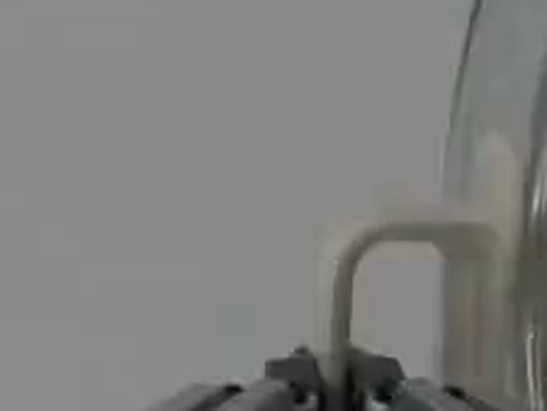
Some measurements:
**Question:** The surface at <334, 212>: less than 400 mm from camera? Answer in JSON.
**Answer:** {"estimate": false}

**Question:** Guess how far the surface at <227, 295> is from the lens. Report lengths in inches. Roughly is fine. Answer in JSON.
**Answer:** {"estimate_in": 21}

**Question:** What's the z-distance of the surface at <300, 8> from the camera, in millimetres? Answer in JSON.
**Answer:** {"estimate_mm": 500}

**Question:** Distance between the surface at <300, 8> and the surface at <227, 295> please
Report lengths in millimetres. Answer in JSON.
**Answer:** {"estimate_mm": 190}

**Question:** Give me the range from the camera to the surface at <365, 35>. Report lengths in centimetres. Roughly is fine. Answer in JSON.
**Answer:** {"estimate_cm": 50}

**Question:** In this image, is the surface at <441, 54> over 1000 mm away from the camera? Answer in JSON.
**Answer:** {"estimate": false}

